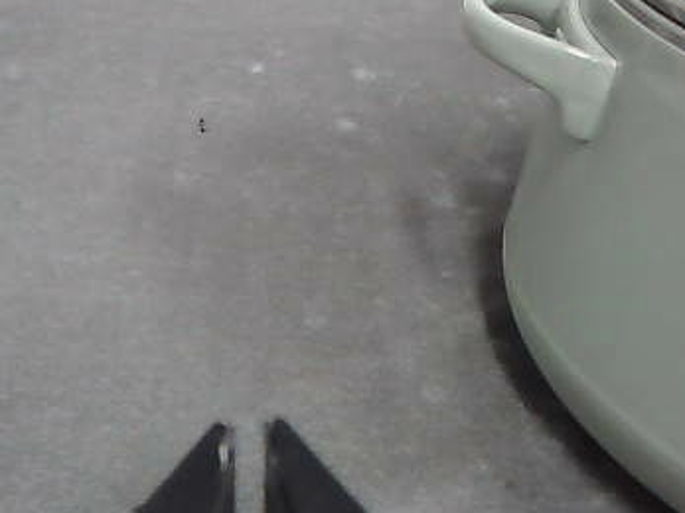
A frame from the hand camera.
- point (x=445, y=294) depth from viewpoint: 36.4 centimeters
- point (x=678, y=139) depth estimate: 22.9 centimeters
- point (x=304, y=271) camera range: 36.5 centimeters
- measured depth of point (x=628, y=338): 25.3 centimeters
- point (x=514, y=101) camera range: 53.4 centimeters
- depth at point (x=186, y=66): 52.4 centimeters
